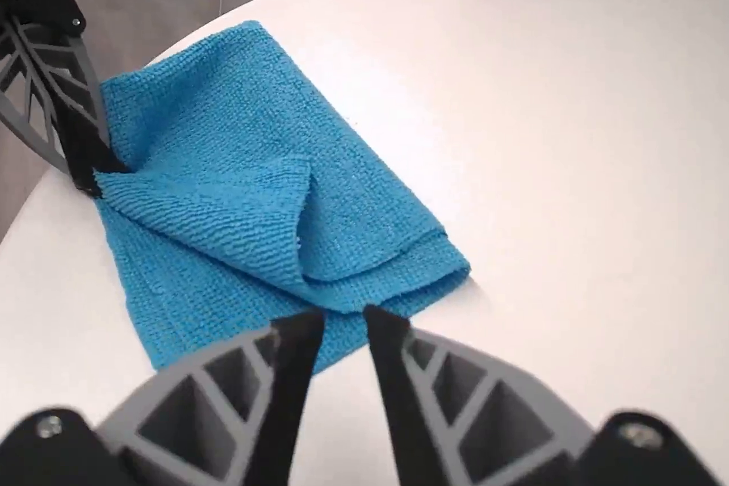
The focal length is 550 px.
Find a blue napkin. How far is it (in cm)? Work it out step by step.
Pixel: (252, 213)
Edges: (121, 281), (359, 137)
Apparent size = sqrt((359 - 121)^2 + (281 - 137)^2) = 278 px
Actual size ≈ 10.9 cm
Depth = focal length * actual size / apparent size = 550 * 10.9 / 278 = 21.6 cm
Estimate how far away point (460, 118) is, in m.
0.290
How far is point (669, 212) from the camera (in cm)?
23.4
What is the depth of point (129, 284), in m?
0.184
